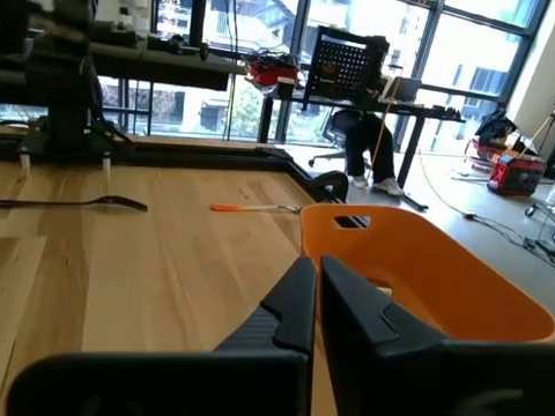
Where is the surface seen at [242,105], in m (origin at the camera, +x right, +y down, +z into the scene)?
(-0.300, -0.874, 3.217)

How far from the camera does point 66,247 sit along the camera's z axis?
38.0 cm

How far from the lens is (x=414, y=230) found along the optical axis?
402 mm

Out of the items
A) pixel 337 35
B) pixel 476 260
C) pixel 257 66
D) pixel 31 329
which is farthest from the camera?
pixel 257 66

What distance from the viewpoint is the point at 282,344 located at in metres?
0.059

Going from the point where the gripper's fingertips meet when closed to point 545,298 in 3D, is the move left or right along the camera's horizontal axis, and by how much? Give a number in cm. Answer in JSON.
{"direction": "right", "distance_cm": 148.8}

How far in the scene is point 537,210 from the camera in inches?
134.00

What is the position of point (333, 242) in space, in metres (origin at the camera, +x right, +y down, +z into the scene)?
(0.060, 0.036, 0.399)

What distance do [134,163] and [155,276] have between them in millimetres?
313

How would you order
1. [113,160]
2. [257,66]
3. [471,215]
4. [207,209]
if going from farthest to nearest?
[471,215] → [257,66] → [113,160] → [207,209]

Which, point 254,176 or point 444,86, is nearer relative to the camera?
point 254,176

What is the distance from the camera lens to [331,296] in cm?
8.3

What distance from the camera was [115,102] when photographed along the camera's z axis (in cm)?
295.3

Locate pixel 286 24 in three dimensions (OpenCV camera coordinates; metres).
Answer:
(0.079, -1.650, 3.377)

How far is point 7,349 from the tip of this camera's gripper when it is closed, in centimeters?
26.4

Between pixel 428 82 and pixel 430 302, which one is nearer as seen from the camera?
pixel 430 302

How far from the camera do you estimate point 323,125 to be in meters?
3.566

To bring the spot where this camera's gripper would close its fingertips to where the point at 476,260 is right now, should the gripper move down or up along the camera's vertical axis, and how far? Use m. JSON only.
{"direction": "down", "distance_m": 0.028}

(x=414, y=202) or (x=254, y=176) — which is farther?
(x=414, y=202)

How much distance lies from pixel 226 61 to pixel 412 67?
11.798ft

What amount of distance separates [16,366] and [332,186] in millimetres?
491

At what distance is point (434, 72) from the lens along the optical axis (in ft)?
13.499

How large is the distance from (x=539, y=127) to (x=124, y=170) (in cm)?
519.6

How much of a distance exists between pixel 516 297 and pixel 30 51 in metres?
0.622

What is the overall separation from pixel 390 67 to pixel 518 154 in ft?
6.032

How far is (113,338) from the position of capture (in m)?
0.287

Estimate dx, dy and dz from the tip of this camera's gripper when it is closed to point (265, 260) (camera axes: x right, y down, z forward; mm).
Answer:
(-25, 41, 315)
